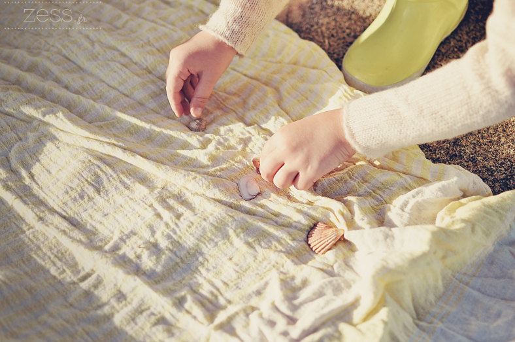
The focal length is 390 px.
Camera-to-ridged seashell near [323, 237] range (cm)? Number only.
35.3
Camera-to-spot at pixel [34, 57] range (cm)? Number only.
50.5
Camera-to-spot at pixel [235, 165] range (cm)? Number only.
42.2
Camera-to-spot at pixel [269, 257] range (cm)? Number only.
35.2
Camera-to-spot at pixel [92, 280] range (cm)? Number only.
34.4
